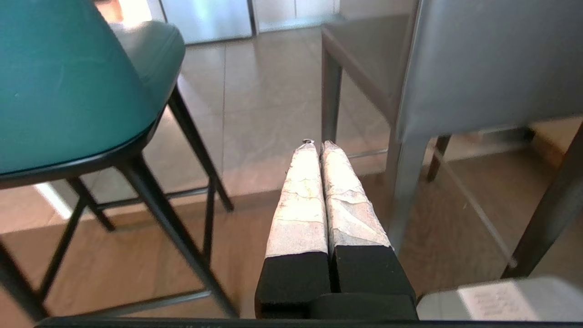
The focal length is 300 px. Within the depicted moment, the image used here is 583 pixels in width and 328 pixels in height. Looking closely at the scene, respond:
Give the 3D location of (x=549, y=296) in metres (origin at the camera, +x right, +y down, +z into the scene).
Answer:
(0.431, 0.214, 0.490)

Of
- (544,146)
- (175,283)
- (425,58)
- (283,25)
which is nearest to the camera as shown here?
(425,58)

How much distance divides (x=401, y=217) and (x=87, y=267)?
0.90 meters

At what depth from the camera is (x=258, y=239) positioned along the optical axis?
912 millimetres

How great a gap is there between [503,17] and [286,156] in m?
0.94

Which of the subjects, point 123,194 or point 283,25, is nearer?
point 123,194

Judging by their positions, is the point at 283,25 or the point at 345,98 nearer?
the point at 345,98

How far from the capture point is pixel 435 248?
33.40 inches

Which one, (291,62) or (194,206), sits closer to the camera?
(194,206)

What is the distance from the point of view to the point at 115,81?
332mm

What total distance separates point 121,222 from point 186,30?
1.68 m

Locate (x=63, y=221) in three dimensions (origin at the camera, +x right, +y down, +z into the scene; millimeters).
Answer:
(-781, 182, 1002)

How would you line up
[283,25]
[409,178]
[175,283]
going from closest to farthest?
[409,178] < [175,283] < [283,25]

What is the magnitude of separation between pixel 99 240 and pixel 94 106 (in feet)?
2.58

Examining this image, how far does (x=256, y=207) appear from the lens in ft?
3.29

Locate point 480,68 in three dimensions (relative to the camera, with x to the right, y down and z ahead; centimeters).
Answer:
(21.0, -11.1, 32.6)

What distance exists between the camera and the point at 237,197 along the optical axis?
104.2 centimetres

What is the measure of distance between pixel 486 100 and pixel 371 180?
718 millimetres

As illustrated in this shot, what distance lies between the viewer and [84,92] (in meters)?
0.31

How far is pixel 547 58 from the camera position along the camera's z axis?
33.1 centimetres

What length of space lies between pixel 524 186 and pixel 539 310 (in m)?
0.68

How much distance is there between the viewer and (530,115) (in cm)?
38.5

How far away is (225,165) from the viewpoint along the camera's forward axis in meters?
1.18
